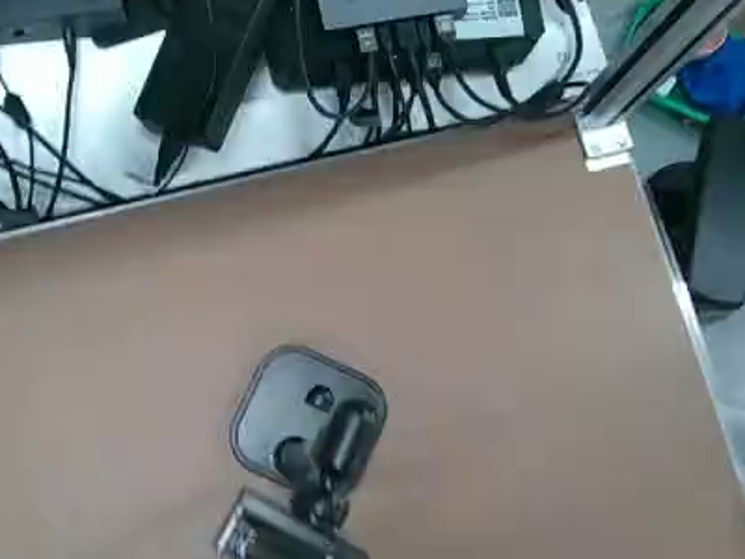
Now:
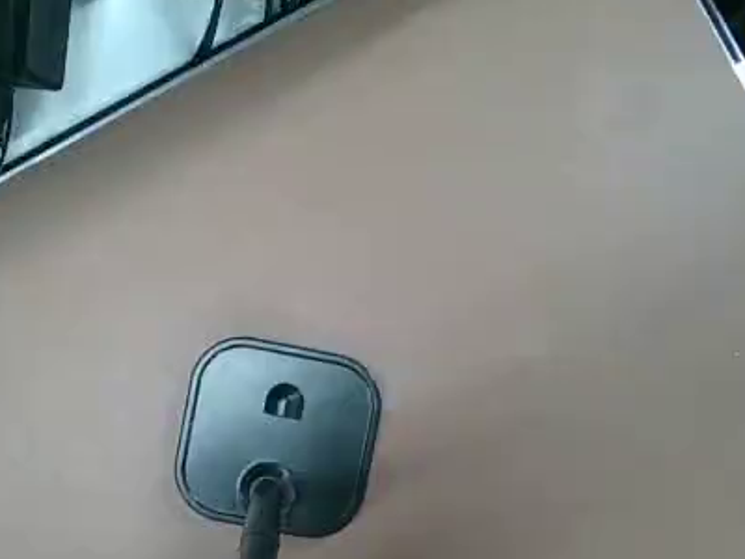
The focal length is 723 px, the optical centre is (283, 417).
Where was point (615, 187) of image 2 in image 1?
[574, 312]
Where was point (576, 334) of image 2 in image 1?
[529, 404]
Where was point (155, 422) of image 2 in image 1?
[223, 391]
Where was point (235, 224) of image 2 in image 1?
[312, 271]
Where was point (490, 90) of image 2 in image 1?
[504, 227]
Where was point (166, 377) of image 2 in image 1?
[239, 362]
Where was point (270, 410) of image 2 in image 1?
[309, 401]
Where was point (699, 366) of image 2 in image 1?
[609, 447]
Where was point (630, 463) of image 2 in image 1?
[550, 503]
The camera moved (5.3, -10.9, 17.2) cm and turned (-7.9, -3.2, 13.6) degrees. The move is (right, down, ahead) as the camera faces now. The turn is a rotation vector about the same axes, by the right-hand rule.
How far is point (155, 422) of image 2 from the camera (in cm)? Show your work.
Match in image 1: (223, 391)
Lens distortion: small
Without the rotation = (223, 391) rotated by (7.9, 3.2, -13.6) degrees = (246, 302)
Shift in y = 302 - 422 = -120 px
Pixels from centre = 302 - 417 = -115 px
Depth = (focal length * move down - pixels from centre * move ahead) / shift = (723 * (-10.9) - (-115) * 17.2) / (-120) = (-7880.7 - (-1978)) / (-120) = -5902.7 / (-120) = 49.2 cm
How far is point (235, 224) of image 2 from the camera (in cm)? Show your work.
Match in image 1: (312, 271)
Lens distortion: small
Without the rotation = (312, 271) rotated by (7.9, 3.2, -13.6) degrees = (305, 156)
Shift in x = 305 - 235 = 70 px
Pixels from centre = 305 - 283 = 22 px
Depth = (focal length * move right - pixels from centre * move ahead) / shift = (723 * 5.3 - 22 * 17.2) / 70 = (3831.9 - 378.4) / 70 = 3453.5 / 70 = 49.3 cm
